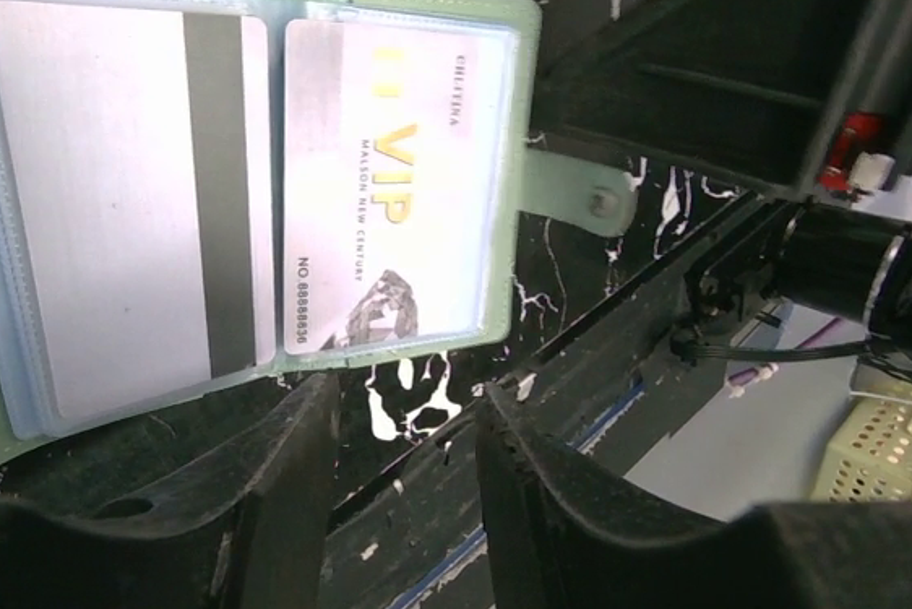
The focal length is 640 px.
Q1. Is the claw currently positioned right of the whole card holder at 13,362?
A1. Yes

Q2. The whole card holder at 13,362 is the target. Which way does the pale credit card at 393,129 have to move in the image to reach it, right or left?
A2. Left

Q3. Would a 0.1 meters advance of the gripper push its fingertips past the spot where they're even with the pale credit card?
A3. Yes

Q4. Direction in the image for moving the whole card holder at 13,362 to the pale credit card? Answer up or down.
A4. Up

